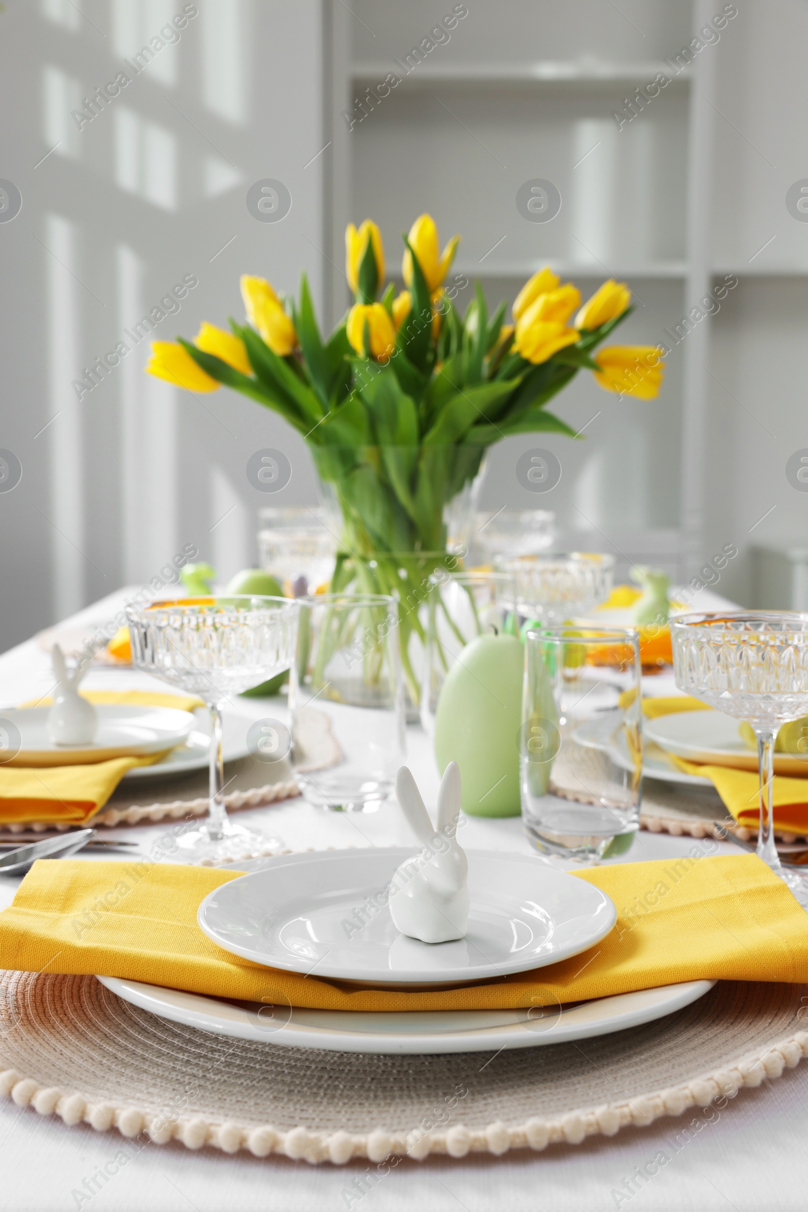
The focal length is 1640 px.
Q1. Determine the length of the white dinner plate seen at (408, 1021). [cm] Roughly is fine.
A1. 26 cm.

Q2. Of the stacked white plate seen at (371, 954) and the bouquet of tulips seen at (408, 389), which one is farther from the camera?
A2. The bouquet of tulips.

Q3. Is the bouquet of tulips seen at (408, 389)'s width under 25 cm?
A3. Nope.

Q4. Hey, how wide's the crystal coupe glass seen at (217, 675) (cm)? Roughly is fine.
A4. 9 cm.

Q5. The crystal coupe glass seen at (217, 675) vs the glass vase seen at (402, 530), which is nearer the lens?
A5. The crystal coupe glass.

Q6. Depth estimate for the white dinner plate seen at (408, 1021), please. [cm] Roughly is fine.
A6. 71 cm.

